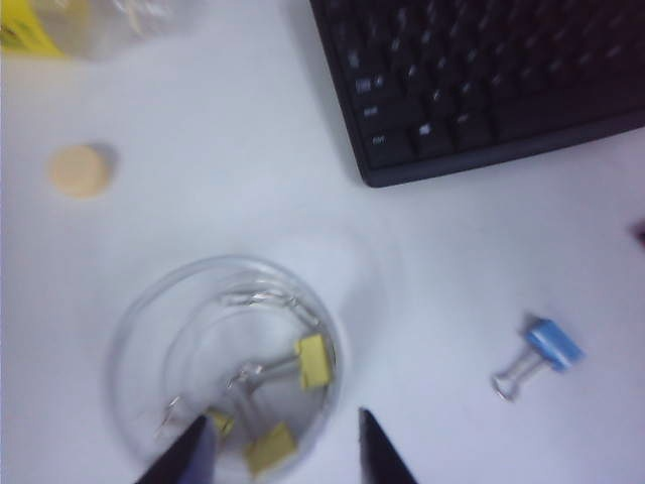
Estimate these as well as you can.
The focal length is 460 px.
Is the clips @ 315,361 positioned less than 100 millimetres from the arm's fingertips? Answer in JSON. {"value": false}
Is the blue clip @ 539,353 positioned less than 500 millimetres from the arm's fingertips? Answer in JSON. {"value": true}
